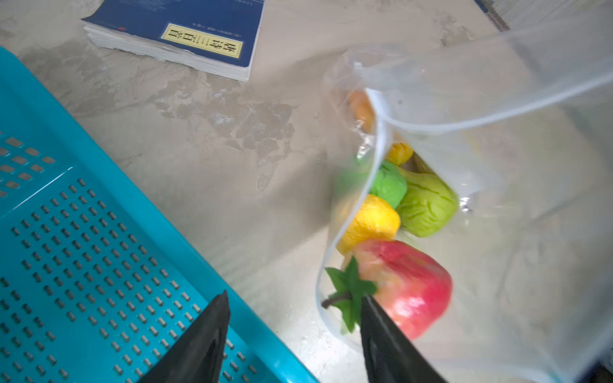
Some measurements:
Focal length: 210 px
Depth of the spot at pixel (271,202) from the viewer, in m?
Maybe 0.250m.
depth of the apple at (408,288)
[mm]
119mm, roughly.
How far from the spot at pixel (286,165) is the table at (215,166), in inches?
I'd say 3.3in.
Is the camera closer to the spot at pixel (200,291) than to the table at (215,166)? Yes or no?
Yes.
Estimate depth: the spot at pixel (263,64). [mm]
Around 294mm.
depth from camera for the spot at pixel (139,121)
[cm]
24.6cm or so.
